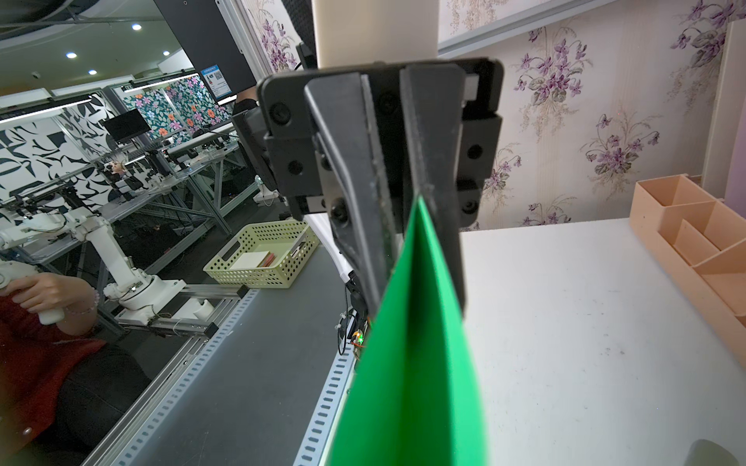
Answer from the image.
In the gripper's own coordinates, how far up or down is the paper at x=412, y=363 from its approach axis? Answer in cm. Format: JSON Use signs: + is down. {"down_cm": -4.3}
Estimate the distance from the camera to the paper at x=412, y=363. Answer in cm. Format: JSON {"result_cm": 5.2}
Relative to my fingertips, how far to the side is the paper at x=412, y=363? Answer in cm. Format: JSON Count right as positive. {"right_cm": 0.7}
